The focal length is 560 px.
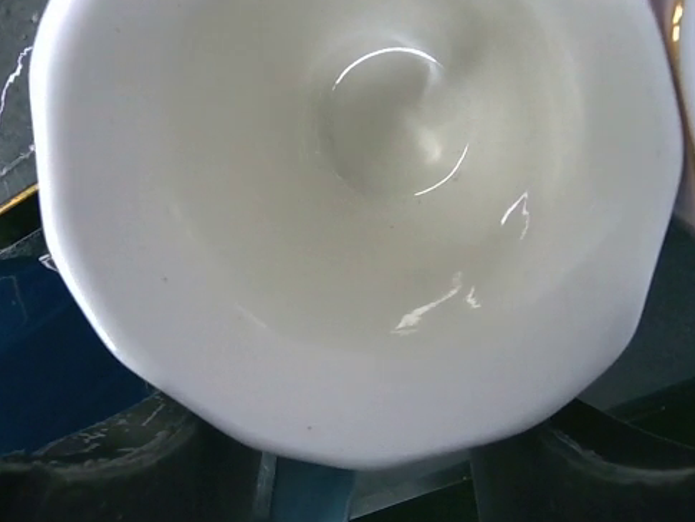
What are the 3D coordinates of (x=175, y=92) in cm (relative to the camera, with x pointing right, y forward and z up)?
(-2.6, 8.6, 2.5)

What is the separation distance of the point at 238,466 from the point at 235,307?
1.57 inches

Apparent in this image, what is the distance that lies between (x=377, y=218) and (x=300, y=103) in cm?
2.8

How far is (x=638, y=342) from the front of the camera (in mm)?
189

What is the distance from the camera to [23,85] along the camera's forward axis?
195mm

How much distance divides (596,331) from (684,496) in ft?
0.115

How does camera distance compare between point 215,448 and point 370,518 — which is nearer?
point 215,448

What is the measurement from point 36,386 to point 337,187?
0.094 m

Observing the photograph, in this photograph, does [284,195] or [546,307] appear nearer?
[546,307]

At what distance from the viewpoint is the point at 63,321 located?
0.535 feet

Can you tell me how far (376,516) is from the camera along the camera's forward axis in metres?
0.228

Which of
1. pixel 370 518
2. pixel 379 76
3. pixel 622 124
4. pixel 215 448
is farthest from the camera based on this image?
pixel 370 518

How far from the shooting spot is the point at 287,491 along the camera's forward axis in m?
0.102

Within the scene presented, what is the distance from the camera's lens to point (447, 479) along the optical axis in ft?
0.718

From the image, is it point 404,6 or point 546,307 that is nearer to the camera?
point 546,307

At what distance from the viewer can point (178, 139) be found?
89 mm

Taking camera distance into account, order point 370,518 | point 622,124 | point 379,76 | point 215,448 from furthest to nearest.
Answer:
point 370,518, point 379,76, point 215,448, point 622,124

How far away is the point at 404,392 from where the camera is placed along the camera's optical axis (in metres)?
0.085

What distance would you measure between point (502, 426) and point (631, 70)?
51 millimetres

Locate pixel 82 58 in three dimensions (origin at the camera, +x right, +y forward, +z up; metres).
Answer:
(-0.034, 0.073, 0.026)

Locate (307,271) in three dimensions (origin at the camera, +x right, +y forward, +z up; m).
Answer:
(-0.007, 0.100, -0.002)

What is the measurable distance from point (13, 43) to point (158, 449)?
0.173 m

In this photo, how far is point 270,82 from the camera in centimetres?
10.5
